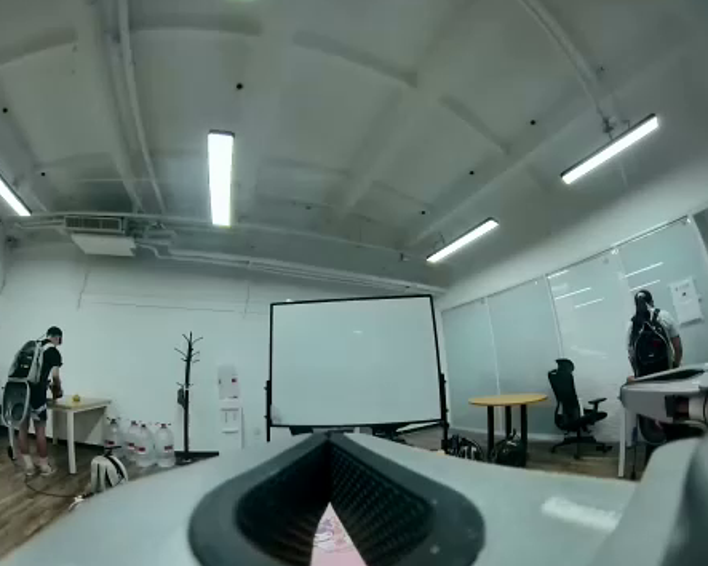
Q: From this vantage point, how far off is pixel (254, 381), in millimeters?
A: That's 3017 mm.
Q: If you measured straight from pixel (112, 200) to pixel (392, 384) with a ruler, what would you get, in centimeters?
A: About 421.2 cm, straight-line.
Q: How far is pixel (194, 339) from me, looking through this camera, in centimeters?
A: Its depth is about 285.0 cm.
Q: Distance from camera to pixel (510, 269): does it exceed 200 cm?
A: Yep.
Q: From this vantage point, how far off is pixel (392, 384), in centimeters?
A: Pixel (392, 384) sits about 154.0 cm away.
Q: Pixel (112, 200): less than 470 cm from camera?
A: Yep.
